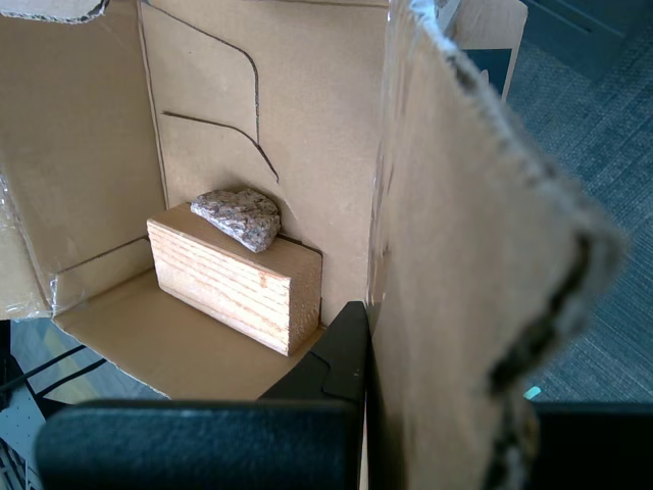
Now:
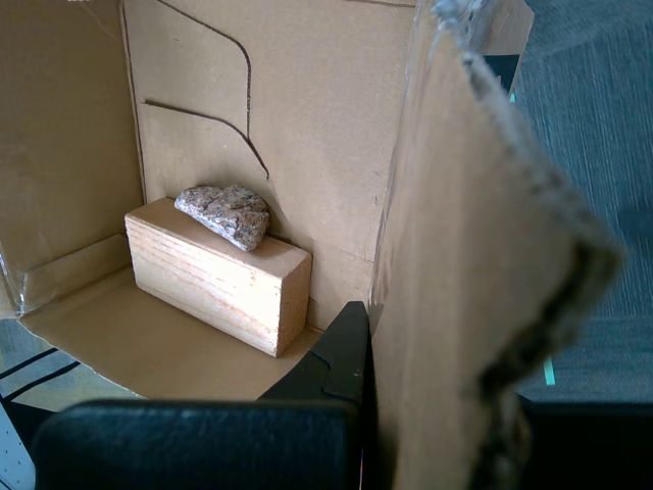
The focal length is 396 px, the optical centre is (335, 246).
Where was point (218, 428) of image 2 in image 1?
on the gripper
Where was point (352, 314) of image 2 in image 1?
on the gripper
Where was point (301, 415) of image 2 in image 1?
on the gripper
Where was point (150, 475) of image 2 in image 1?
on the gripper
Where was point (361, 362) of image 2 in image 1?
on the gripper
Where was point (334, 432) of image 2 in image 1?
on the gripper
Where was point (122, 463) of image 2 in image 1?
on the gripper
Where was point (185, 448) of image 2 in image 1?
on the gripper
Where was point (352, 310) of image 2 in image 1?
on the gripper
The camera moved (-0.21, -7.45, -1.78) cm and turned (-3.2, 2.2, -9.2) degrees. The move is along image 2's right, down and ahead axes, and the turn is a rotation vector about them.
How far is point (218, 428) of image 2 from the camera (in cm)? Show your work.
Match in image 1: it moves with the camera, so can't triangulate
Depth ≈ 3.4 cm
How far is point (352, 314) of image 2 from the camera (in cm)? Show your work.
Match in image 1: it moves with the camera, so can't triangulate
Depth ≈ 9.5 cm
